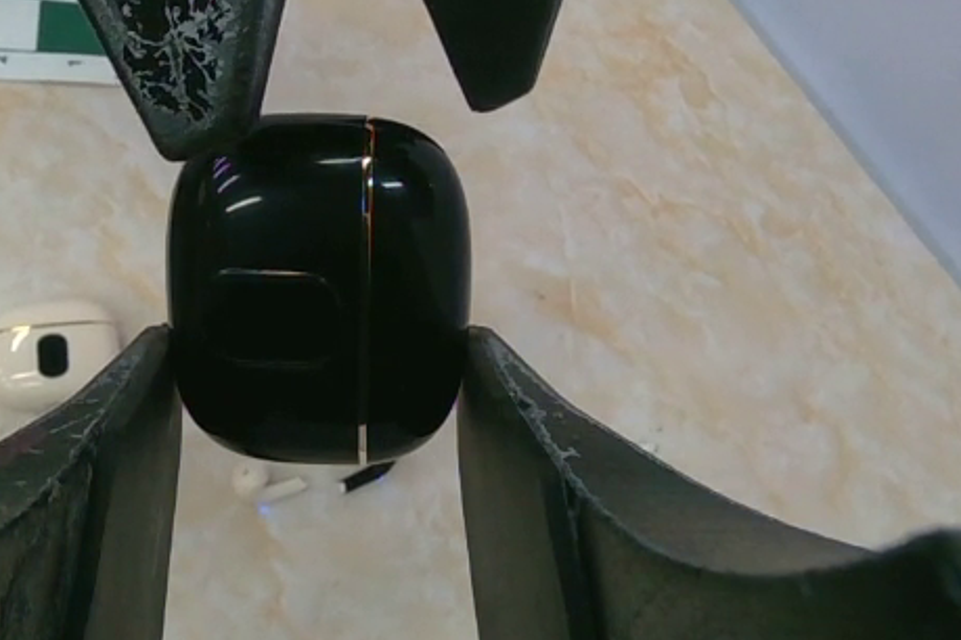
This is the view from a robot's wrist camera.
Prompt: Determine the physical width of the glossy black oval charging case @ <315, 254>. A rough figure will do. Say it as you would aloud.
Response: Forty-three millimetres.

